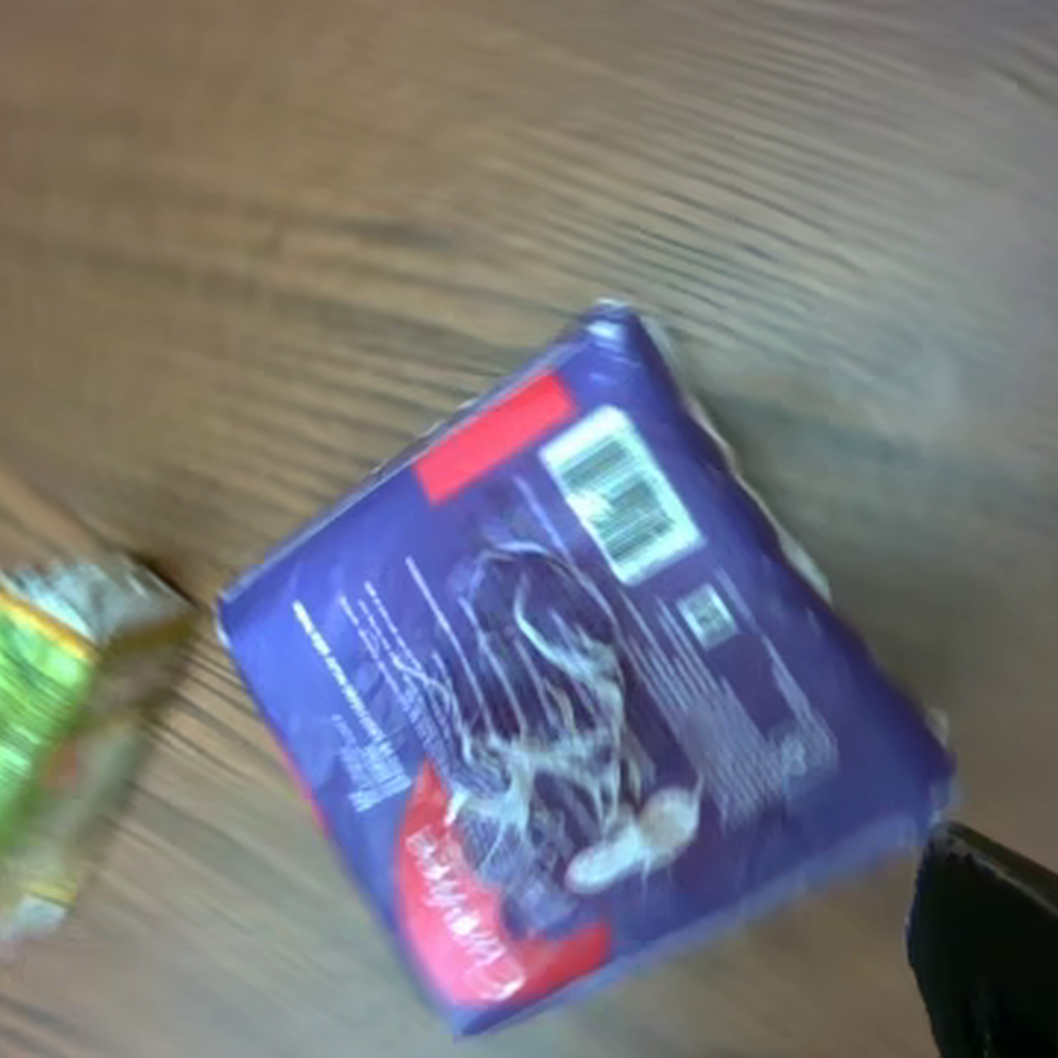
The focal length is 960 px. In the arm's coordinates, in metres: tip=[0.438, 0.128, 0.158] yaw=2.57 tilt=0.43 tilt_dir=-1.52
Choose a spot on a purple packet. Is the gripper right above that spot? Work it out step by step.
Purple packet: pixel (606, 739)
Going straight down, the gripper lands at: (577, 658)
Offset right in the image ~ 0.007 m
Offset up in the image ~ -0.016 m
Image right, in the arm's axes = (cos(yaw), sin(yaw)) = (cos(2.57), sin(2.57)) = (-0.841, 0.541)
Image up, in the arm's axes = (-sin(yaw), cos(yaw)) = (-0.541, -0.841)
Move = offset right * image right + offset up * image up = 0.007 * (-0.841, 0.541) + (-0.016) * (-0.541, -0.841) = (0.003, 0.017) m
Target = tip + move = (0.438, 0.128) + (0.003, 0.017) = (0.441, 0.145) m
Distance to move = sqrt(0.003**2 + 0.017**2) = 0.017 m
Lined up (within 0.02 m)? 0.017 < 0.02, so yes
